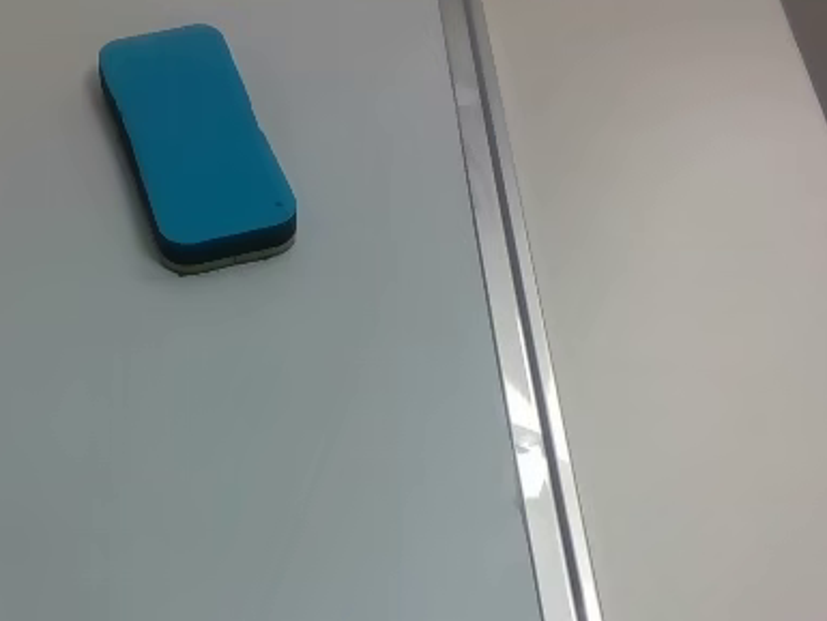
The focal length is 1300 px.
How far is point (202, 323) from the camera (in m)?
0.489
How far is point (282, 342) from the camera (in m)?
0.485
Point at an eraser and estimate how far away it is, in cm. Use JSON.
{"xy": [198, 147], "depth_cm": 49.2}
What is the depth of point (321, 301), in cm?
49.7
